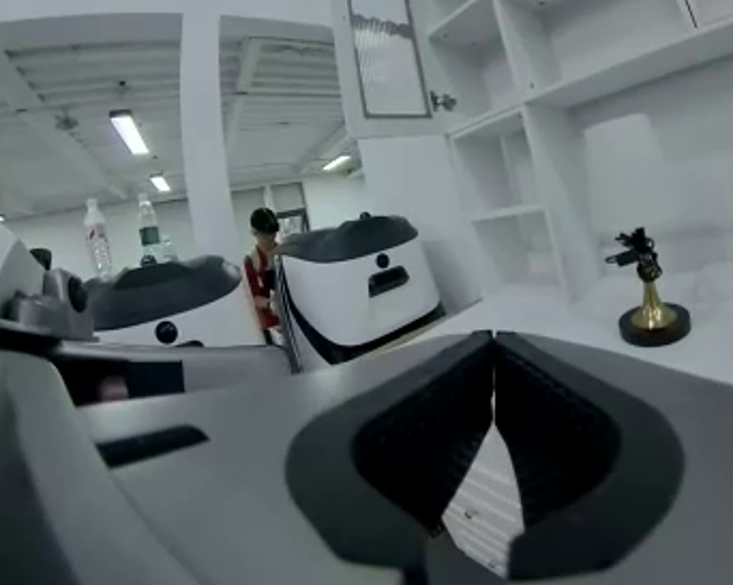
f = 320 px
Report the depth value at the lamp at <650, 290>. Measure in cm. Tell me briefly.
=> Somewhere near 41.4 centimeters.
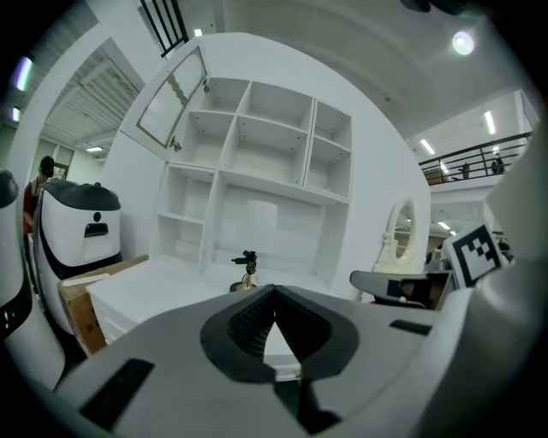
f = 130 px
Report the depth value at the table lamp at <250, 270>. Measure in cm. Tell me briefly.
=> Somewhere near 47.3 centimeters.
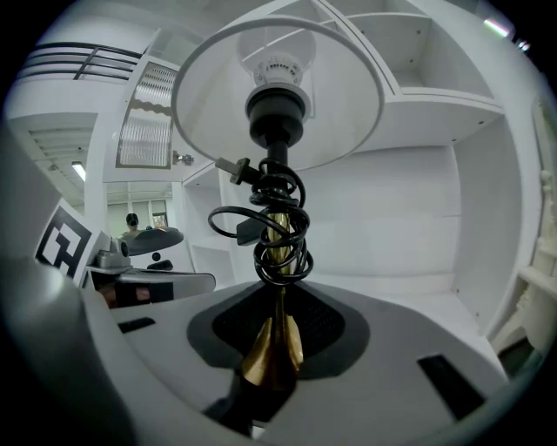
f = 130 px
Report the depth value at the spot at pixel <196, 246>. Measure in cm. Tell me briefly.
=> Somewhere near 45.0 centimeters.
